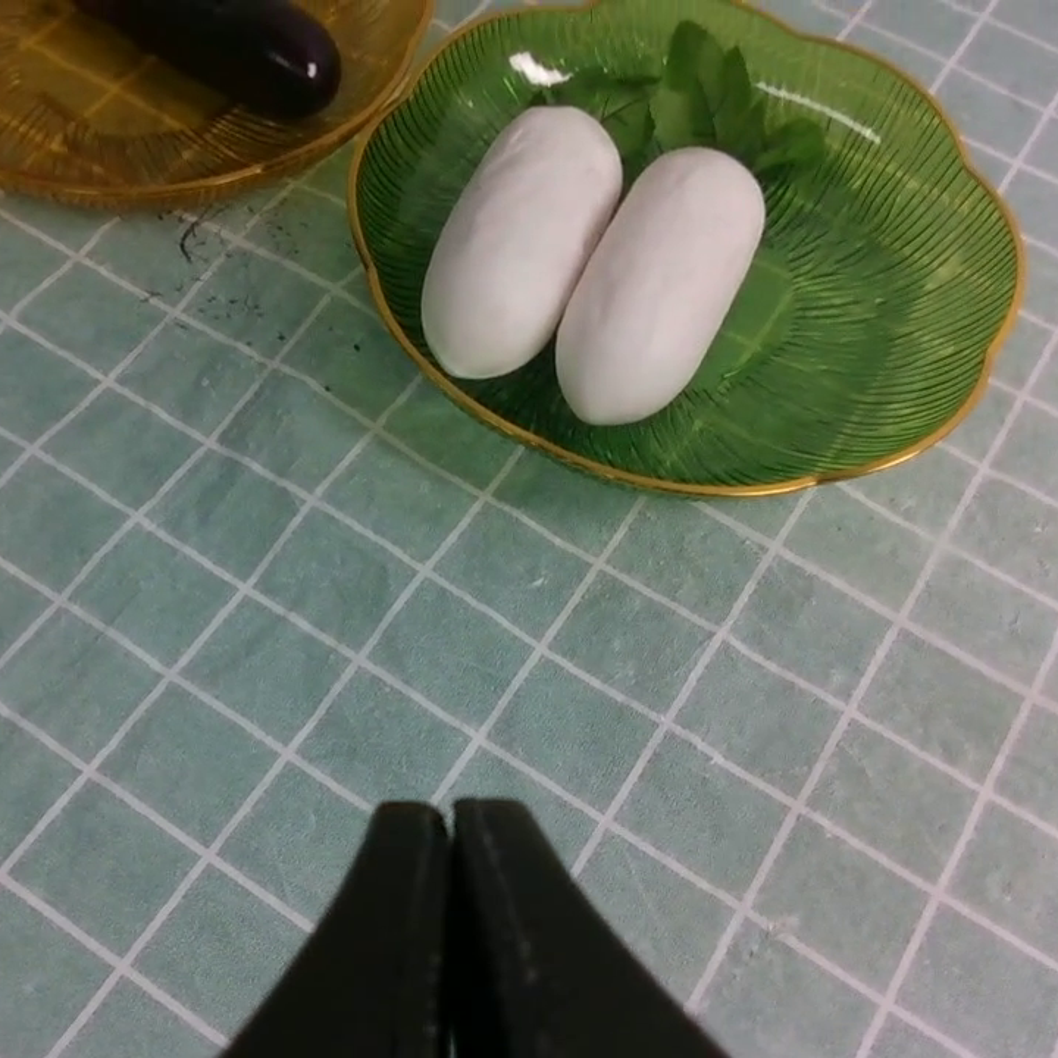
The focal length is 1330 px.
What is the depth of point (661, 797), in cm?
43.9
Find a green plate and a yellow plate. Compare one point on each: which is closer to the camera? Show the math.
Green plate: pixel (838, 384), depth ≈ 52.8 cm
Yellow plate: pixel (8, 85), depth ≈ 58.4 cm
Comparison: 52.8 < 58.4
Closer to the camera: green plate
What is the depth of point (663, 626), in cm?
47.2
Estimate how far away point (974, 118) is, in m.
0.62
